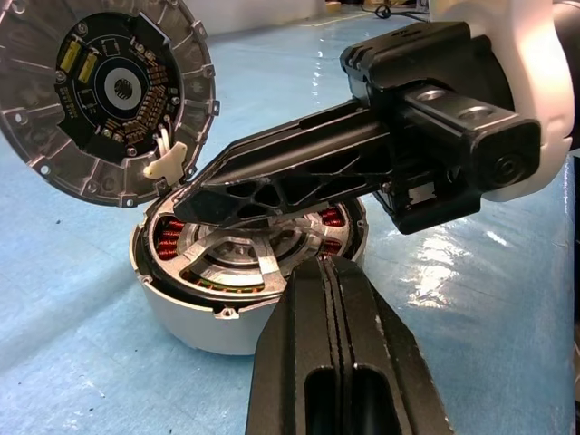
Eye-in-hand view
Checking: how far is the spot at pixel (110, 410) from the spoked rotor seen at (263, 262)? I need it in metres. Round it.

0.07m

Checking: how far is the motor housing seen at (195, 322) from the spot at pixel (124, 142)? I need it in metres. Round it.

0.07m

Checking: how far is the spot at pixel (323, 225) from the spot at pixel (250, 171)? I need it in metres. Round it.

0.05m

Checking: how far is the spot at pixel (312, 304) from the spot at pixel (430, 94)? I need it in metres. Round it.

0.06m

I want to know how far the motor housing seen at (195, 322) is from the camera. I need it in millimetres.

117mm

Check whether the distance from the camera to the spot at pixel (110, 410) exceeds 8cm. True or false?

True

